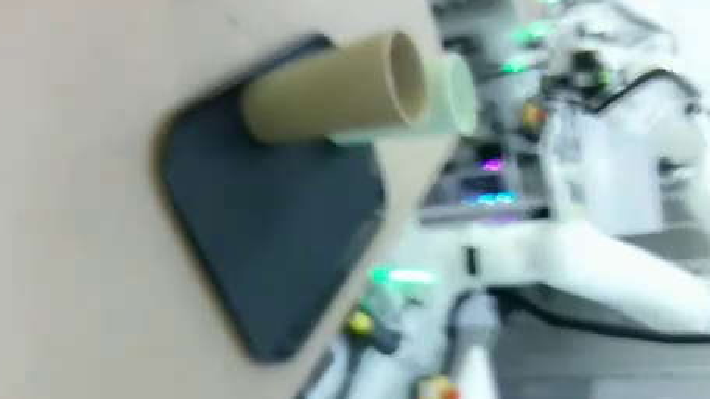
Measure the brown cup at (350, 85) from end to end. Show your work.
Actual size ≈ 17.0 cm
Edges: (243, 101), (423, 75)
Size in pixels = √((423 - 243)² + (101 - 75)²) = 182 px
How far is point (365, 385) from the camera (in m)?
1.009
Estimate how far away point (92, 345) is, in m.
0.385
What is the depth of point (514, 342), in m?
4.120
